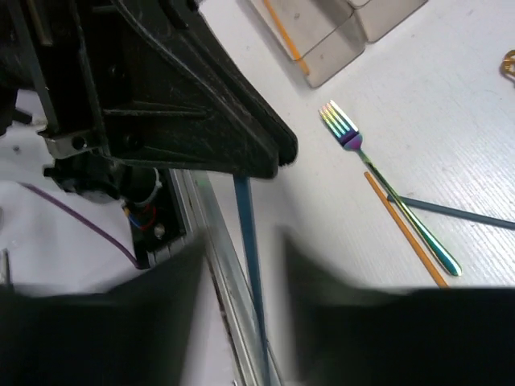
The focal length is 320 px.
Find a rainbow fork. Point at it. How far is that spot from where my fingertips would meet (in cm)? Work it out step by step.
Where the fingertips would meet: at (244, 232), depth ≈ 14.9 cm
Rainbow fork: at (340, 125), depth ≈ 35.1 cm
Ahead = object depth − fingertip depth = 35.1 − 14.9 = 20.2 cm
Right of the fingertips ≈ 9.9 cm
Down from the fingertips ≈ -9.8 cm
Straight-line distance = √(ahead² + right² + down²) = √(20.2² + 9.9² + (-9.8)²) = 24.5 cm
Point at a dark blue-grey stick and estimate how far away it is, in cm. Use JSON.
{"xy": [412, 203], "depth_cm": 29.8}
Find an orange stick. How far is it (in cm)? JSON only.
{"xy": [415, 245], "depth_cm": 29.0}
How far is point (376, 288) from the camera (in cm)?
7.7
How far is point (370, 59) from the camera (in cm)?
35.2
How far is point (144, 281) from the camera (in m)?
0.083
